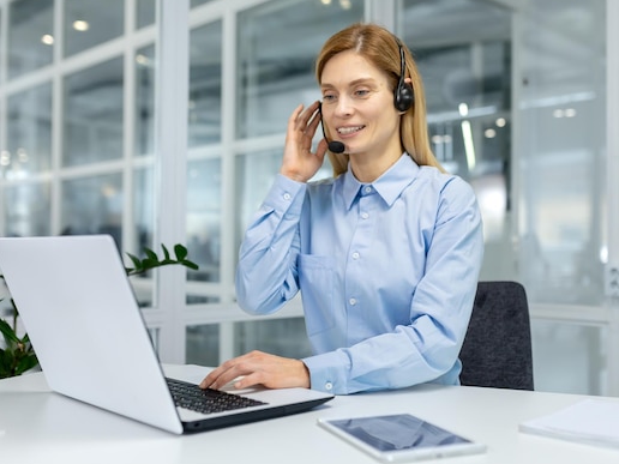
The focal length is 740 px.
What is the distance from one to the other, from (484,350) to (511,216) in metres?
1.63

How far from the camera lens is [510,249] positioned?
3.37 metres

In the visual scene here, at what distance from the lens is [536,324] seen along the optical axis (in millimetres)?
3235

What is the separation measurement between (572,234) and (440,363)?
6.44 feet

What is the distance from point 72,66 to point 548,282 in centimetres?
214

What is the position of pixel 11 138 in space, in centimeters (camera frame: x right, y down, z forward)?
(-100, -31, 251)

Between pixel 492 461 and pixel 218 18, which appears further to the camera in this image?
pixel 218 18

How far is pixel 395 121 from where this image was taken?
1.71m

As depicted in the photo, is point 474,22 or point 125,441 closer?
point 125,441

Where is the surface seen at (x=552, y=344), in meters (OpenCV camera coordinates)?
(1.06, 0.49, 3.20)

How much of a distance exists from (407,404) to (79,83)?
196 centimetres

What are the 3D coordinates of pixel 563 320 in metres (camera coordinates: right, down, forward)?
(1.08, 0.38, 3.11)

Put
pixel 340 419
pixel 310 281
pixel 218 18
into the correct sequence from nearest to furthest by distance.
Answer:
1. pixel 340 419
2. pixel 310 281
3. pixel 218 18

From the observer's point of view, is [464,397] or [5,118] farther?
[5,118]

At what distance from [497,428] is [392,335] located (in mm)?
379

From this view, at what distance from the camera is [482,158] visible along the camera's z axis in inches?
137

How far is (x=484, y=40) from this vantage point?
3501mm

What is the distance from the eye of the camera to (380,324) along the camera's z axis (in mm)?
1621

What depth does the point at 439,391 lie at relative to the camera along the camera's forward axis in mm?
1329

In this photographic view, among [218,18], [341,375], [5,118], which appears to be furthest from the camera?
[218,18]

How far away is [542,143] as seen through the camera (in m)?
3.26

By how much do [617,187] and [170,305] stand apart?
1.81m

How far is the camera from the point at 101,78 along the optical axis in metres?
2.79
